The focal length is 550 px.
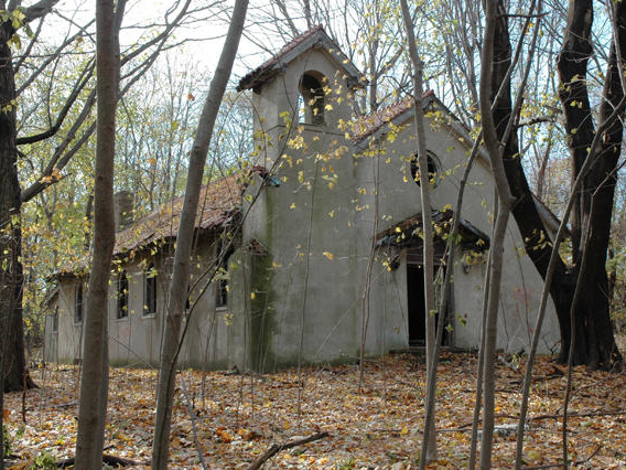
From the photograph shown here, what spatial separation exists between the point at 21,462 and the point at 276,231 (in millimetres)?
7804

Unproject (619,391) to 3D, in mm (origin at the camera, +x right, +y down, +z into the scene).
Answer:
(4984, 2532, 8803)

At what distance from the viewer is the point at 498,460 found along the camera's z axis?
16.4ft

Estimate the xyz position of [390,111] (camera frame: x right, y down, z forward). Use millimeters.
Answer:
(1986, -3139, 13946)

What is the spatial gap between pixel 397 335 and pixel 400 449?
798 cm

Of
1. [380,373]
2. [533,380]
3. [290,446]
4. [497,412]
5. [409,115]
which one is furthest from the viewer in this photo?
[409,115]

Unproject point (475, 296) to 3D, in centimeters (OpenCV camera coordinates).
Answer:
(423, 159, 1418)

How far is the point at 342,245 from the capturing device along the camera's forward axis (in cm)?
1303

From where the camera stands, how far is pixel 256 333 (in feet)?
38.9

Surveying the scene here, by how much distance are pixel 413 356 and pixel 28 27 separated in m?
10.7

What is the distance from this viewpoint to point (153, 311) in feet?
50.5

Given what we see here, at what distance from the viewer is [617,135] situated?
9.44 meters

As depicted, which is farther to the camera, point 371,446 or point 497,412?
point 497,412

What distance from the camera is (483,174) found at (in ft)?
50.3

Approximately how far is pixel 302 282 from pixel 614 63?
23.8 feet

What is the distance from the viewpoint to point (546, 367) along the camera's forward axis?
10902 mm

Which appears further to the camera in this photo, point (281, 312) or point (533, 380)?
point (281, 312)

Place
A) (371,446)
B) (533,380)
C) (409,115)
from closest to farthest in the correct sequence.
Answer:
(371,446) → (533,380) → (409,115)

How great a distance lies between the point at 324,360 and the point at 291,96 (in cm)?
610

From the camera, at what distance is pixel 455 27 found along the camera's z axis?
538 inches

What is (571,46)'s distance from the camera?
32.7 ft

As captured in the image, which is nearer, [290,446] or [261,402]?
[290,446]

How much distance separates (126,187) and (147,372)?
12.8m
